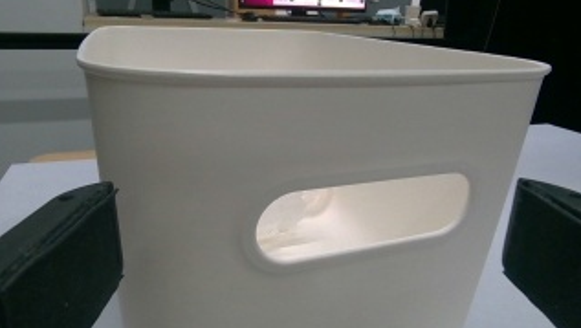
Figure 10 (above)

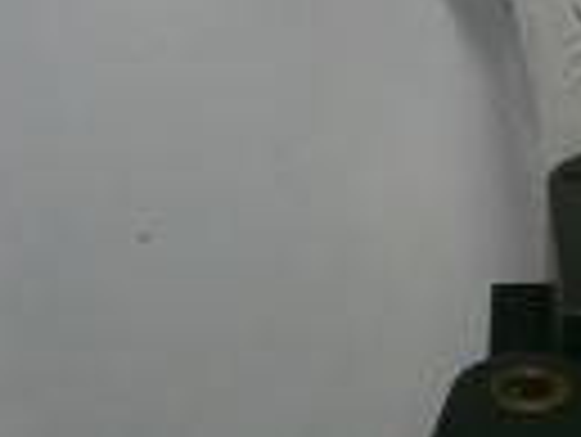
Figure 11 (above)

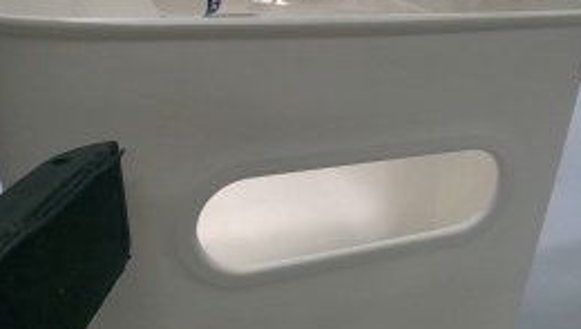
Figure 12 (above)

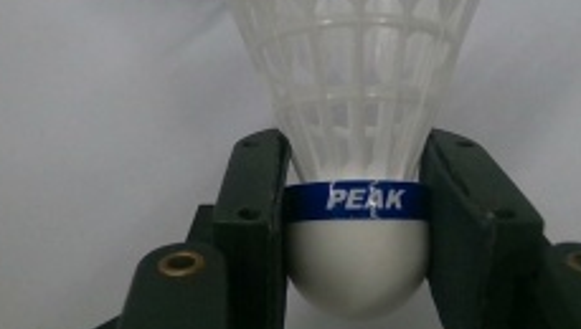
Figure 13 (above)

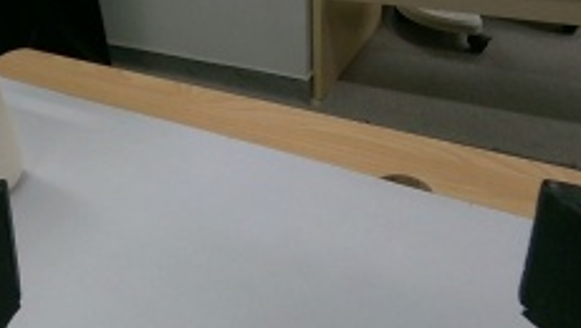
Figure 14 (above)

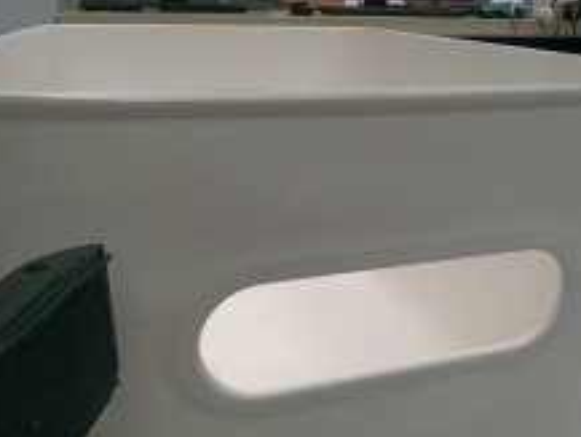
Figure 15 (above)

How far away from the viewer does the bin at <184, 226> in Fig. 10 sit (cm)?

It's about 11.7 centimetres away.

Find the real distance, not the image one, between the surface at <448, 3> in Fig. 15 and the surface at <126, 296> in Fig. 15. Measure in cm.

That's roughly 180.7 centimetres.

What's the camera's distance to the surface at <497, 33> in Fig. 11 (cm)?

The camera is 15.6 centimetres from the surface at <497, 33> in Fig. 11.

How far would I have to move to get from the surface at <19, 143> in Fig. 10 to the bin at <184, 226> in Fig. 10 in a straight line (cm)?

Approximately 141.2 centimetres.

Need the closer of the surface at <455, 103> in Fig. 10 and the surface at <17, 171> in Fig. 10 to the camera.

Should be the surface at <455, 103> in Fig. 10.

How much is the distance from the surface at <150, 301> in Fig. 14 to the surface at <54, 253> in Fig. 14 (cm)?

My estimate is 8.9 centimetres.

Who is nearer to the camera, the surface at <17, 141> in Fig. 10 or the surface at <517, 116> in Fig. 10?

Looks like the surface at <517, 116> in Fig. 10.

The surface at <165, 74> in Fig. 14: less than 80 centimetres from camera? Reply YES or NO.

NO.

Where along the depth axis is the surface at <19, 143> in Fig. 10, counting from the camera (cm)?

Close to 124.2 centimetres.

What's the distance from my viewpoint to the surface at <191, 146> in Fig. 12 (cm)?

It's 10.5 centimetres away.

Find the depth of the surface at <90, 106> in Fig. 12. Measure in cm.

9.8 centimetres.

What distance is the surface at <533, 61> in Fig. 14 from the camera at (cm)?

186.8 centimetres or so.

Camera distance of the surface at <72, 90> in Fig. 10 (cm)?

I'd say 127.2 centimetres.

